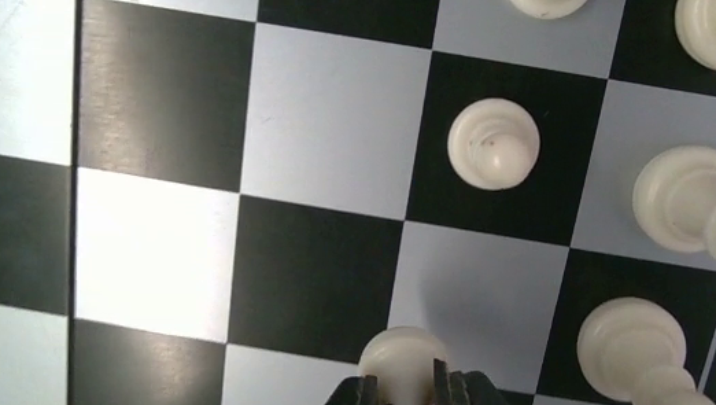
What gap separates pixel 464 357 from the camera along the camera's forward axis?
11.7 cm

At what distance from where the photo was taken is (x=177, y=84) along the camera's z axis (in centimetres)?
11.1

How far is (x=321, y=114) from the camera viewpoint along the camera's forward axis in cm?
10.9

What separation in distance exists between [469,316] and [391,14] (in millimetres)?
59

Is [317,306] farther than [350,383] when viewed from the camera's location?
Yes

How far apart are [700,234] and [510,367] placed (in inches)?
1.75

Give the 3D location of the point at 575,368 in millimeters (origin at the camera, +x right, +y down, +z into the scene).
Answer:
(43, 33, 114)

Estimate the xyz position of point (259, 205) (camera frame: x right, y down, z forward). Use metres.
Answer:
(-0.018, 0.000, 0.114)

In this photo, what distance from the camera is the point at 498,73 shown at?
103 mm

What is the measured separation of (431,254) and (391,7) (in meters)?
0.05

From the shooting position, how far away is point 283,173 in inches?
4.41

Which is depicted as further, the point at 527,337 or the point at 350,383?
the point at 527,337

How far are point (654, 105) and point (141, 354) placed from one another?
11.1 cm

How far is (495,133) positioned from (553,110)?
2.3 cm

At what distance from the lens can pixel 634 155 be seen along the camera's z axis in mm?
103

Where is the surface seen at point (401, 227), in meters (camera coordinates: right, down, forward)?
(0.008, 0.005, 0.112)

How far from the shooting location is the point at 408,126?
0.351 ft

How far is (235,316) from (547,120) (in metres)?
0.07

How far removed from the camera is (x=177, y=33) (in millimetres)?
108

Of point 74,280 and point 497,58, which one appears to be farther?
point 74,280

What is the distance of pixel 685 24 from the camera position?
93 mm
